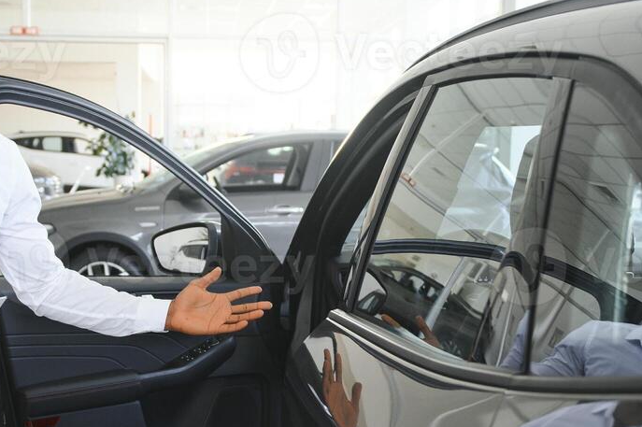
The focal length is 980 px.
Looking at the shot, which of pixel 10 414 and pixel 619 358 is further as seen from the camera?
pixel 10 414

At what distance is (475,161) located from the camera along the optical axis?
4.70ft

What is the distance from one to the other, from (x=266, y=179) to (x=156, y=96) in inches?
187

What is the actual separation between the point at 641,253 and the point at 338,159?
1192 mm

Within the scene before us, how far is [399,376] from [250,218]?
5.57 meters

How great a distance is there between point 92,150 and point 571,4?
784 centimetres

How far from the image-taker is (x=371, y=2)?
1182 cm

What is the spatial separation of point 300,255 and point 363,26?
9.83 meters

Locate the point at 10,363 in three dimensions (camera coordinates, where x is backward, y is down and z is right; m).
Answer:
(-2.18, 0.34, -0.69)

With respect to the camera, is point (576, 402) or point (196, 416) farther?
point (196, 416)

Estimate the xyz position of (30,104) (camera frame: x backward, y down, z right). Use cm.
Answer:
(-215, -23, -62)

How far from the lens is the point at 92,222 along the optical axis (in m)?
6.20

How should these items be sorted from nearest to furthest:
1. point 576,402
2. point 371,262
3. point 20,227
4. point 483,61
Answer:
point 576,402 → point 483,61 → point 371,262 → point 20,227

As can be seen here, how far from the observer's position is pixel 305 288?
2.13 metres

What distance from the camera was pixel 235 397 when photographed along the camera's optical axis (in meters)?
2.40

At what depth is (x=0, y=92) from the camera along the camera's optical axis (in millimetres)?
2119

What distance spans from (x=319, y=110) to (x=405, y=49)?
47.7 inches

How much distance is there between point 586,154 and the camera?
3.34ft

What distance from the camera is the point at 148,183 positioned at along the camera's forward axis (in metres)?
6.74

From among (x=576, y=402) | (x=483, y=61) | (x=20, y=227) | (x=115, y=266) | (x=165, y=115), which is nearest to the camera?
(x=576, y=402)

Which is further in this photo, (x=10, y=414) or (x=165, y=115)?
(x=165, y=115)

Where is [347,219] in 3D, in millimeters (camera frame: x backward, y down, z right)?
(-2113, 13, 57)

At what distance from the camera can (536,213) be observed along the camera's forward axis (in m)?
1.10
